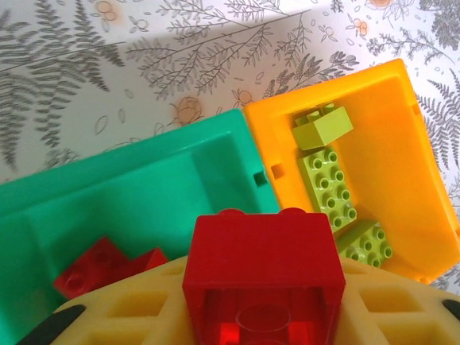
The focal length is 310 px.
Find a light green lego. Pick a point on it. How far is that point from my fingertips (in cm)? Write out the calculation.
Where the fingertips would meet: at (262, 269), depth ≈ 9.4 cm
Light green lego: at (327, 123), depth ≈ 22.3 cm
Ahead = object depth - fingertip depth = 22.3 - 9.4 = 12.9 cm
Right of the fingertips ≈ 4.9 cm
Down from the fingertips ≈ -5.8 cm
Distance = sqrt(ahead^2 + right^2 + down^2) = sqrt(12.9^2 + 4.9^2 + (-5.8)^2) = 15.0 cm
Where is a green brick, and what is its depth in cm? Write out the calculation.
Location: (364, 243)
Edge pixels: (351, 229), (381, 264)
Size in the image = sqrt((381 - 351)^2 + (264 - 229)^2) = 46 px
Actual size ≈ 3.4 cm
Depth = focal length * actual size / size in the image = 310 * 3.4 / 46 = 22.9 cm
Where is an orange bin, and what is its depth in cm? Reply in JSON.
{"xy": [387, 163], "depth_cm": 22.5}
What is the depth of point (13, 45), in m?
0.175
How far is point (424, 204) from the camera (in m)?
0.212
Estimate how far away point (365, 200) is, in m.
0.260
